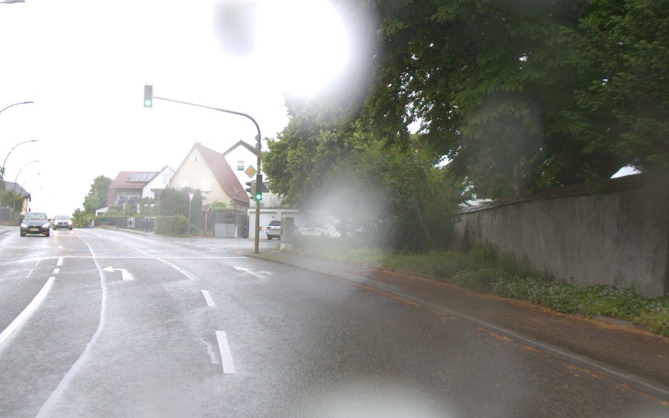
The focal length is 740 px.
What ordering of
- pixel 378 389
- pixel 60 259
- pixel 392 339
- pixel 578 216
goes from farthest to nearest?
pixel 60 259 > pixel 578 216 > pixel 392 339 > pixel 378 389

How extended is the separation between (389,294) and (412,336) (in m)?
5.11

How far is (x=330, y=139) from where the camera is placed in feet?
115

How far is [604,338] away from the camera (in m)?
9.31

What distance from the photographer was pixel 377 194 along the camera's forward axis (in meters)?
26.9

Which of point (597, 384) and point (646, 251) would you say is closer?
point (597, 384)

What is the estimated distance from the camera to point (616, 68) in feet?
39.1

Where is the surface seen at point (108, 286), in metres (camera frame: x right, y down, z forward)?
(-4.77, 1.56, 15.55)

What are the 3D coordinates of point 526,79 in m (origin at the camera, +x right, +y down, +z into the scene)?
(3.00, -1.93, 11.72)

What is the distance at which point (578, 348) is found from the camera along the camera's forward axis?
332 inches

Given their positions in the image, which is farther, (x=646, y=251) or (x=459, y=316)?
(x=646, y=251)

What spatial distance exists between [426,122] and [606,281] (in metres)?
13.0

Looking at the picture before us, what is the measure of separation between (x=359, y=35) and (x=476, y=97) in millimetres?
2339

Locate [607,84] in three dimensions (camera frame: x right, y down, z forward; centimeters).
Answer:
(378, -164, 1043)

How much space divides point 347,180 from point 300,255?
14.0ft

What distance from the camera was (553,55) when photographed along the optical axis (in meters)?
11.6

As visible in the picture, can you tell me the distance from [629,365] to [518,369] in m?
1.09

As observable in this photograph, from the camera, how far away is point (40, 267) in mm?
21351

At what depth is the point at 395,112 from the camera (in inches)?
936

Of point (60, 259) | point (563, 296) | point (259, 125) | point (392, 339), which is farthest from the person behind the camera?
point (259, 125)

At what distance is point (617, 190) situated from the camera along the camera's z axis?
1434 centimetres

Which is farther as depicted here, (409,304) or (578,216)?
(578,216)

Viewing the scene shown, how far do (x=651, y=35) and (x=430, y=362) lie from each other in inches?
207
